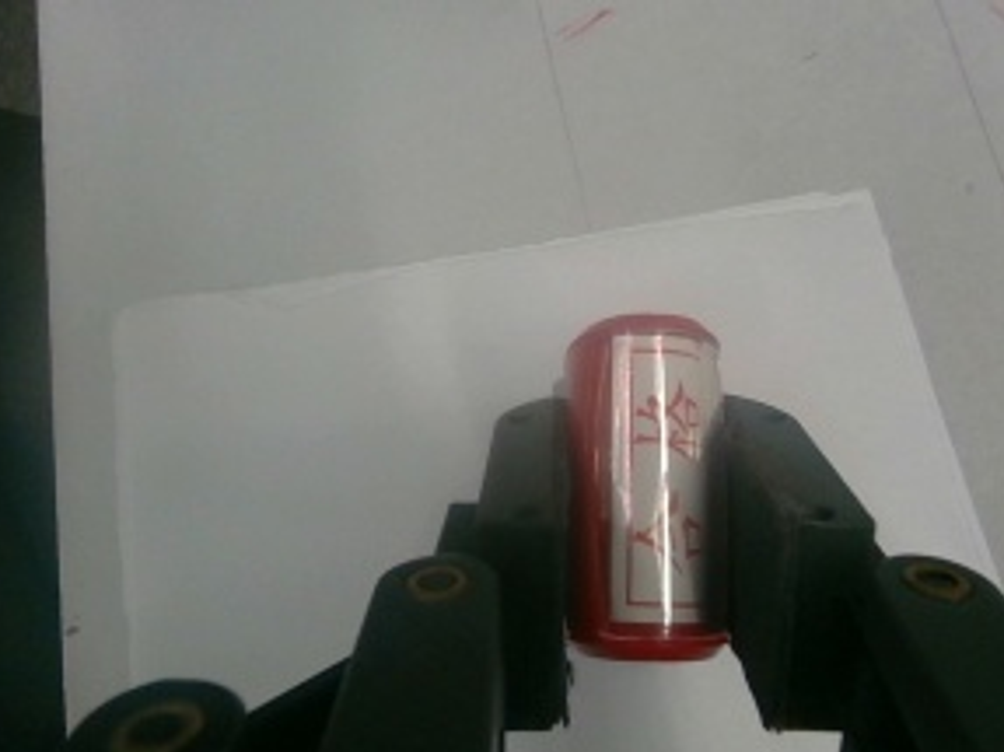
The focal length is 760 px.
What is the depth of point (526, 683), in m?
0.078
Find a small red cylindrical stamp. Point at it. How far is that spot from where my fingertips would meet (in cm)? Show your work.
Where the fingertips would meet: pixel (632, 463), depth ≈ 11.2 cm
Small red cylindrical stamp: pixel (641, 358), depth ≈ 9.7 cm
Ahead = object depth - fingertip depth = 9.7 - 11.2 = -1.5 cm
Right of the fingertips ≈ 0.0 cm
Down from the fingertips ≈ -1.4 cm
Distance = √(ahead² + right² + down²) = √((-1.5)² + 0.0² + (-1.4)²) = 2.1 cm
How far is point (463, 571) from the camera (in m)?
0.072
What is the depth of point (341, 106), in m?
0.159
